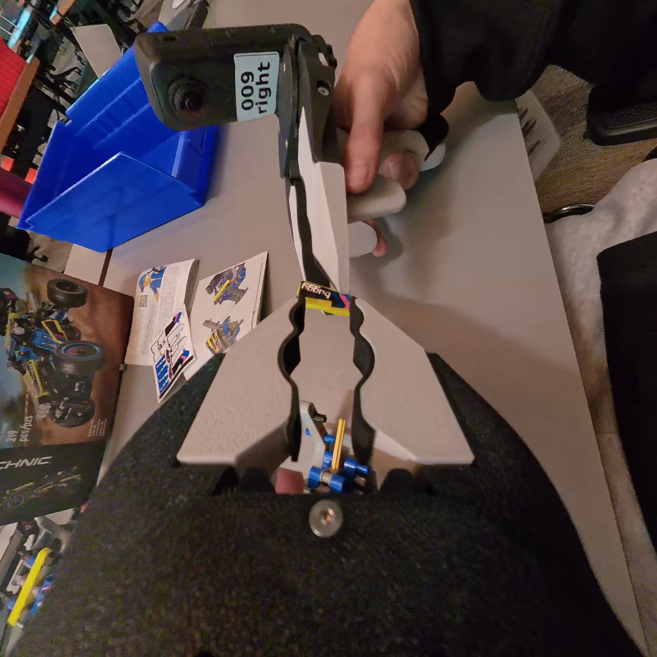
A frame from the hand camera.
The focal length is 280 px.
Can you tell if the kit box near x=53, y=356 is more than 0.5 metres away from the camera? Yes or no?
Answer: No.
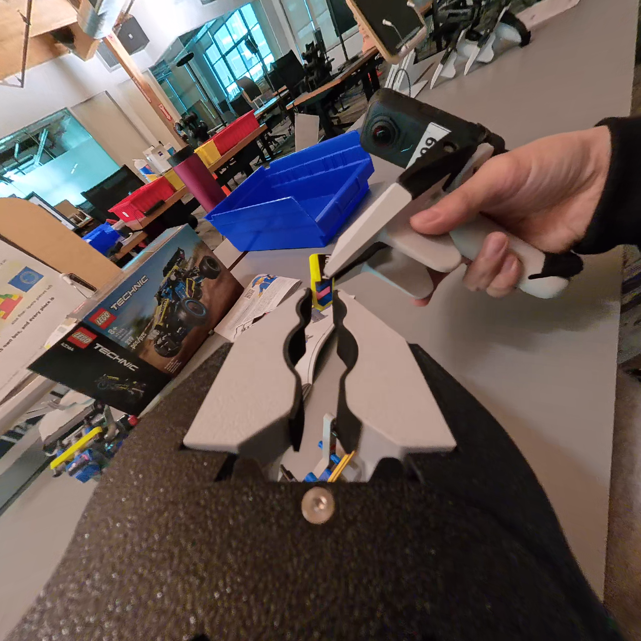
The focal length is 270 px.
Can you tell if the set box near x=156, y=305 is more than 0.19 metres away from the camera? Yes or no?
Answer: Yes.
